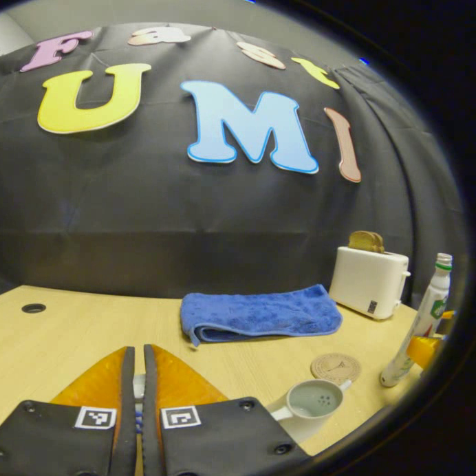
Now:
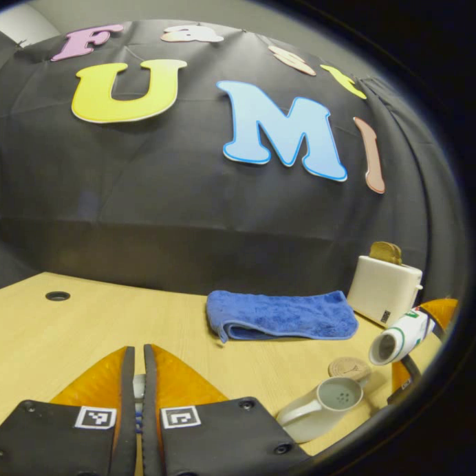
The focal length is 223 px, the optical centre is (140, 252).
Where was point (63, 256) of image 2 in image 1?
[39, 268]
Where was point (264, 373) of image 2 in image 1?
[240, 375]
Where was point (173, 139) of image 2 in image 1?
[139, 144]
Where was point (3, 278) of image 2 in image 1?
out of view
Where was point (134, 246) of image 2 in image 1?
[106, 254]
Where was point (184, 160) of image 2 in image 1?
[149, 165]
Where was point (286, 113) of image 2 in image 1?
[252, 110]
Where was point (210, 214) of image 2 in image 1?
[179, 218]
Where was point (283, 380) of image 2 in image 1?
[260, 382]
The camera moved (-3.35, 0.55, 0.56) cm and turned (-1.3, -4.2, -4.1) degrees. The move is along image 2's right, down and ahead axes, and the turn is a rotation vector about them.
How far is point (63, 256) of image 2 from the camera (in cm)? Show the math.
Same point in image 1: (39, 268)
Lens distortion: too large to triangulate
Depth by eye ≈ 67.7 cm
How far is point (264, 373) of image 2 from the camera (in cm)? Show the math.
Same point in image 1: (240, 375)
Lens distortion: too large to triangulate
Depth by eye ≈ 24.5 cm
